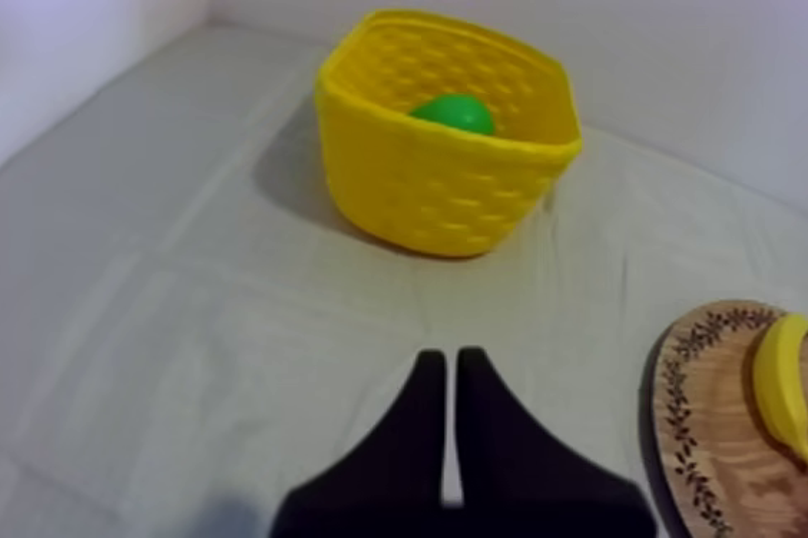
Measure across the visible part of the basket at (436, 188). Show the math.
Actual span ≈ 17.9 cm
Opposite edges: (314, 95), (559, 177)
Span in the image = √((559 - 314)² + (177 - 95)²) = 258 px
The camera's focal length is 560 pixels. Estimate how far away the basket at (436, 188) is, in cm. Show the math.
Depth = focal length × actual span / span in the image = 560 × 17.9 / 258 = 38.9 cm
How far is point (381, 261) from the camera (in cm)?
41.5
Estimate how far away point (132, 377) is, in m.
0.291
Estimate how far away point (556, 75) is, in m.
0.484
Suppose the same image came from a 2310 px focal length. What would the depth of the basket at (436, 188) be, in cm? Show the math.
Depth = focal length × actual span / span in the image = 2310 × 17.9 / 258 = 160.3 cm
